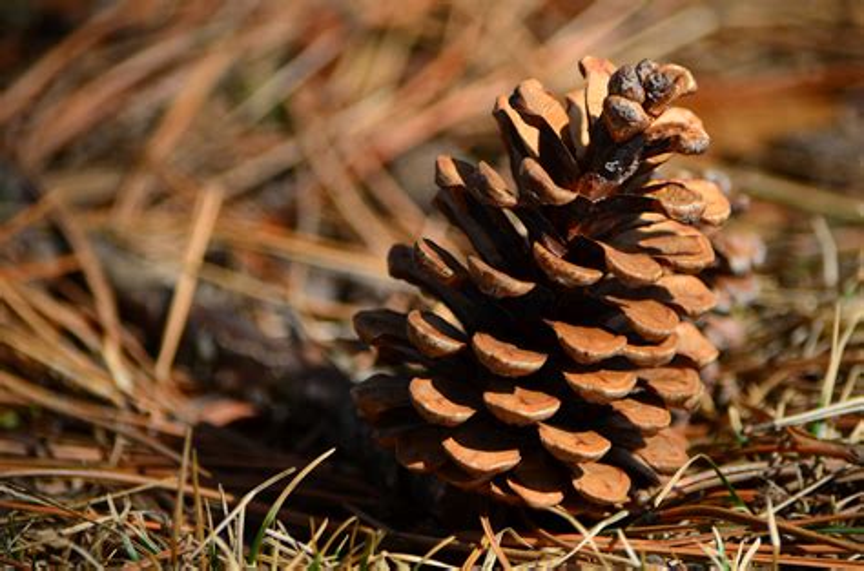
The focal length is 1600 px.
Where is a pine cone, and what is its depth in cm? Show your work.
Pixel: (558, 300)
Endpoints: (485, 493), (649, 62)
Size in pixels = √((649 - 485)² + (493 - 62)²) = 461 px
Actual size ≈ 8.2 cm
Depth = focal length × actual size / size in pixels = 1600 × 8.2 / 461 = 28.5 cm
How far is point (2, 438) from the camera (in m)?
0.331
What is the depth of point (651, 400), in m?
0.291
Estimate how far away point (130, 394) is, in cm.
35.0
